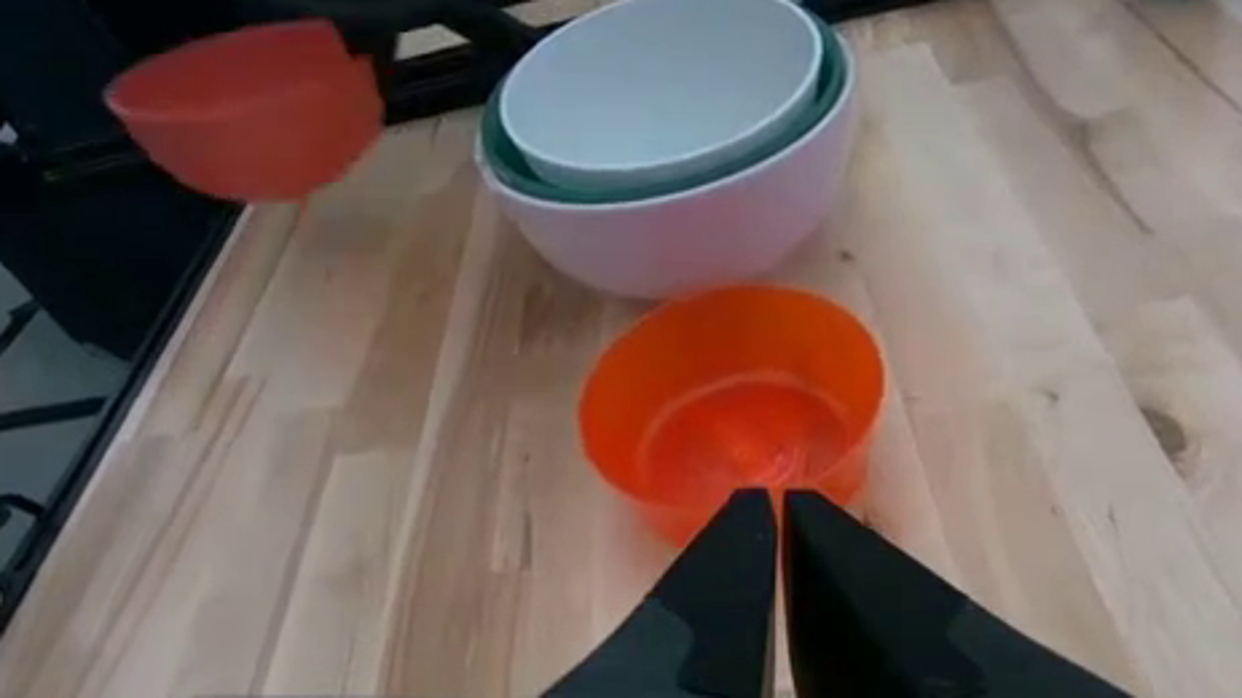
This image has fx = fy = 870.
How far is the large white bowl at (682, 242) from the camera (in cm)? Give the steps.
True size ~ 14.9 cm
Opposite edges: (530, 238), (849, 146)
Size in pixels = sqrt((849 - 530)**2 + (238 - 146)**2) = 332 px
Distance from the camera = focal length * true size / size in pixels = 870 * 14.9 / 332 = 39.0 cm
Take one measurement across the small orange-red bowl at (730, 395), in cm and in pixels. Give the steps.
True size ~ 12.1 cm
Opposite edges: (583, 444), (883, 373)
Size in pixels = sqrt((883 - 583)**2 + (444 - 373)**2) = 308 px
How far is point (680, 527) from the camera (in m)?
0.316
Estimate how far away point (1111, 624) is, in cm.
28.3
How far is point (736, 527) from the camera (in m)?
0.091
